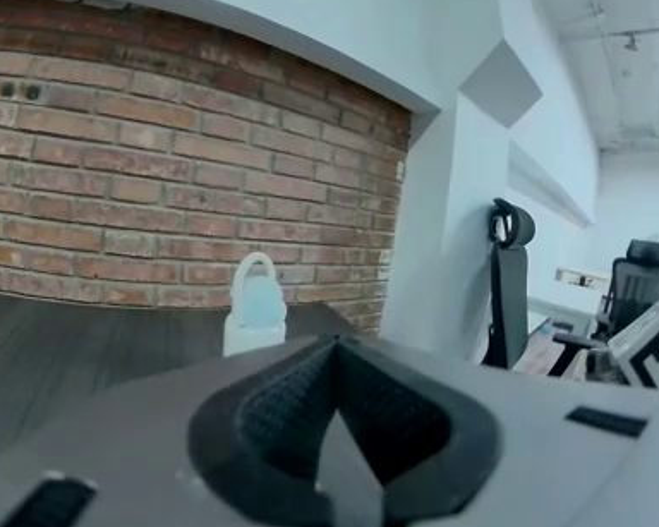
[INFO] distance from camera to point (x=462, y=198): 73.7 cm
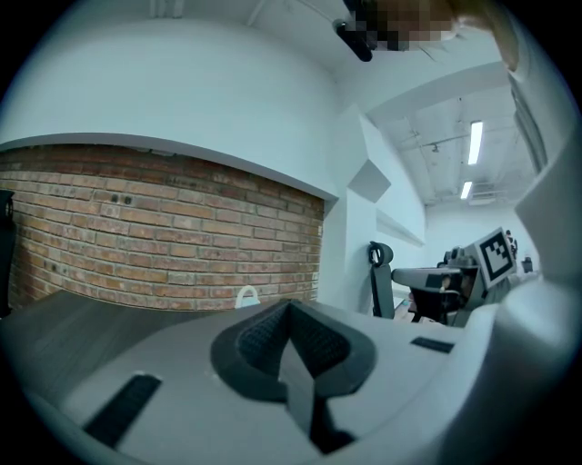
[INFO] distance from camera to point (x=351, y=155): 74.9 cm
